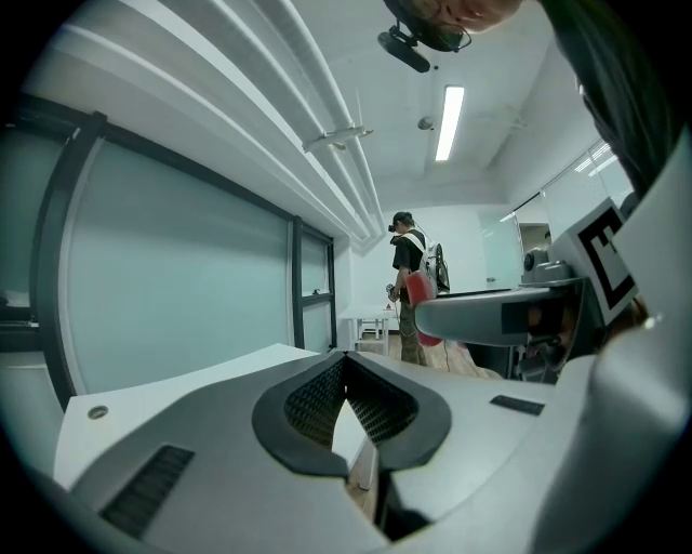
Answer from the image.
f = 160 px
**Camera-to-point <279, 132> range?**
0.75 m

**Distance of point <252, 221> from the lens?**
1.12 m

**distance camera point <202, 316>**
0.75 m

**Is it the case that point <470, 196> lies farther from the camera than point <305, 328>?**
yep

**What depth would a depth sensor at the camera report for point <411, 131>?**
1.82 m

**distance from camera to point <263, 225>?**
1.23 m

